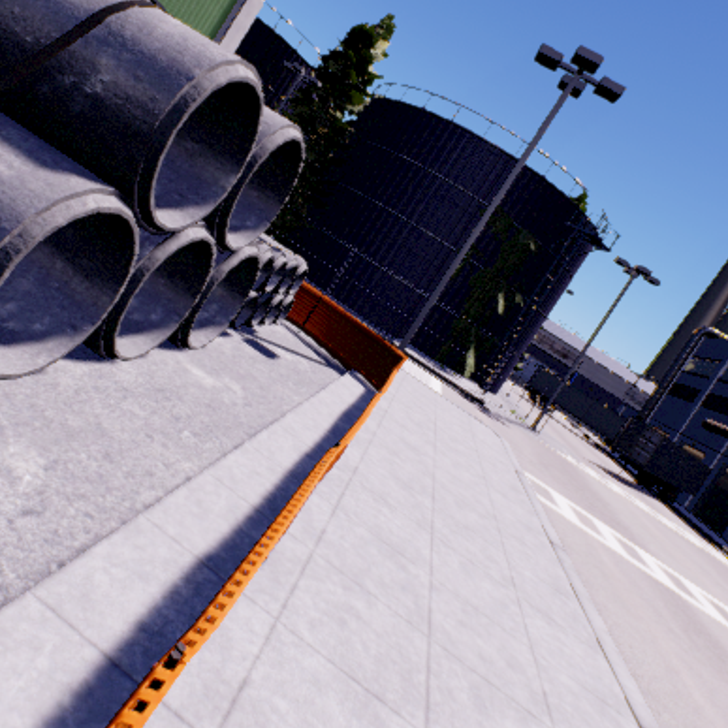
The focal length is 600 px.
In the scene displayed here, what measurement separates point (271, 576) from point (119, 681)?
1.80m

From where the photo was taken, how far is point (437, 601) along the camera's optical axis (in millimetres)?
6542

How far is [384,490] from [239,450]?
2594mm

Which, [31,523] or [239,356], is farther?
[239,356]

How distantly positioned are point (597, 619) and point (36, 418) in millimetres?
7904

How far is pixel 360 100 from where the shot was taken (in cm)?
3480

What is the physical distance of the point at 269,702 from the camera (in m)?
3.85

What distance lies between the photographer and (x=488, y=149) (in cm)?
3293

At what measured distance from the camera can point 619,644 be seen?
9909mm

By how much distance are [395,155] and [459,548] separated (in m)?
30.0

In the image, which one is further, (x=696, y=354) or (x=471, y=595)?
(x=696, y=354)

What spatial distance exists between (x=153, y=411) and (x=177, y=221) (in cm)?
213

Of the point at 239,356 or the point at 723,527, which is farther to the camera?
the point at 723,527

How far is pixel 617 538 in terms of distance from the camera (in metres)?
18.6

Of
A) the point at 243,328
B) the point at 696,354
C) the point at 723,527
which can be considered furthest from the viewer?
the point at 696,354

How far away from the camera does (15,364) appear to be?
557 centimetres

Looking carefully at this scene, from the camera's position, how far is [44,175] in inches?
184

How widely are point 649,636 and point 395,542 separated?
659cm

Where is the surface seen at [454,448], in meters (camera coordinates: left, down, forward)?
(-2.04, 1.83, 14.44)

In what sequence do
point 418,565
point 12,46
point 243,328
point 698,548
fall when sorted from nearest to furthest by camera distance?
point 12,46, point 418,565, point 243,328, point 698,548

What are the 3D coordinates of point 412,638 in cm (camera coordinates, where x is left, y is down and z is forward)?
(-40, 229, 557)

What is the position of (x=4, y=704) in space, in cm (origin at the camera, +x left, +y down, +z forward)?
(158, 146, 282)

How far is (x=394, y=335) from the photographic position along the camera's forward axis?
34.7 metres
